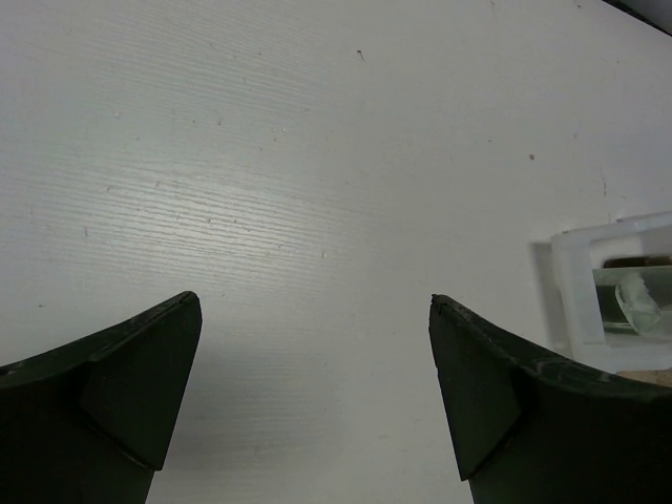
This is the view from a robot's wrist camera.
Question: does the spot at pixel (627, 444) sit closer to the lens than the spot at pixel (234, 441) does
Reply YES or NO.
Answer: YES

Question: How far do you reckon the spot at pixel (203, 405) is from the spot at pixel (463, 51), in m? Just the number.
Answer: 0.387

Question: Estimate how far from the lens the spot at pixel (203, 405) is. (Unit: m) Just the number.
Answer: 0.284

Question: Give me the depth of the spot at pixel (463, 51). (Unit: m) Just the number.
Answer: 0.395

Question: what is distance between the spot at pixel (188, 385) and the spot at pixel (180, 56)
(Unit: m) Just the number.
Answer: 0.234

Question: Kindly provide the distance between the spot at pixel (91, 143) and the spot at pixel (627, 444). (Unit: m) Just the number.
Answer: 0.309

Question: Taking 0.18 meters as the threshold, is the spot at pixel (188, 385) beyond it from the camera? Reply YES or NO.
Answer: YES

